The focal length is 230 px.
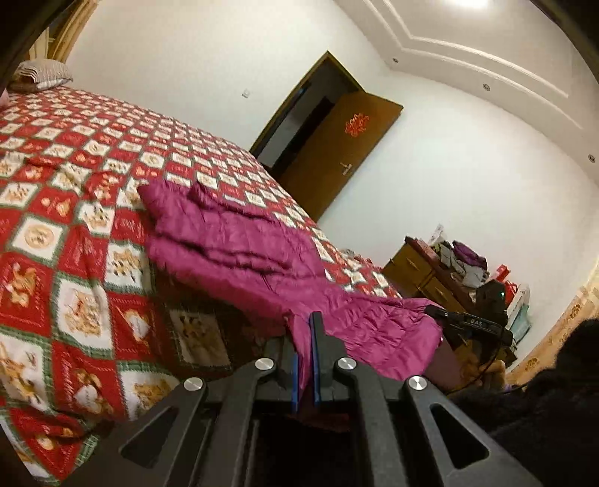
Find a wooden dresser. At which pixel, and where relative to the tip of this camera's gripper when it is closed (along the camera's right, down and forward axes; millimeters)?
(423, 274), offset (821, 74, 1280)

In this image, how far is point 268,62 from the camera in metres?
1.767

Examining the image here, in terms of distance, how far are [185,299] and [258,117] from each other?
2.577 m

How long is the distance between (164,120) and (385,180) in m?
2.146

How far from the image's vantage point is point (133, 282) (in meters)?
0.232

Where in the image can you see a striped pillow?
[41, 73]

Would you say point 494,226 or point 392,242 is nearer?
point 494,226

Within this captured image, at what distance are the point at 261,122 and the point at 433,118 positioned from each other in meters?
1.977

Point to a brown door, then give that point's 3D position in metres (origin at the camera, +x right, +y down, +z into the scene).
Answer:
[337,150], at (0.441, -1.348, 2.655)

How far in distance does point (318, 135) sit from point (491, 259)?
2623 mm

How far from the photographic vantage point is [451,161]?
1787 millimetres

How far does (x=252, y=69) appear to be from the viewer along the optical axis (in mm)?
1759

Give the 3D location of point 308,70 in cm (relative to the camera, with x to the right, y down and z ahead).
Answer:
(7.3, -218.3, 203.0)

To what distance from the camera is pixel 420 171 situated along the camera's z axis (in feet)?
6.606

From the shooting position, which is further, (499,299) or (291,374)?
(499,299)

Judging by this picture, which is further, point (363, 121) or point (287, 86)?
point (363, 121)

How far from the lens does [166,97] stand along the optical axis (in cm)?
150.2

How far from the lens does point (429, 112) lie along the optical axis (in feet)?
6.479

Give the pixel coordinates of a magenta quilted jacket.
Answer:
(240, 240)

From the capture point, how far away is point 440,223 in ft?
5.972

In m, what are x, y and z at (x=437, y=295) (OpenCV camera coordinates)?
(0.899, 0.246, 1.331)
